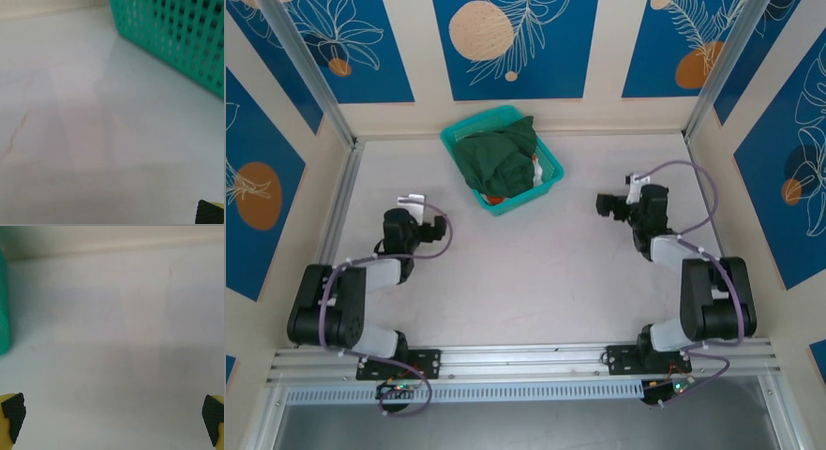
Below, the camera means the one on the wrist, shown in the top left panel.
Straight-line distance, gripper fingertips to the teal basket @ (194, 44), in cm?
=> 19.9 cm
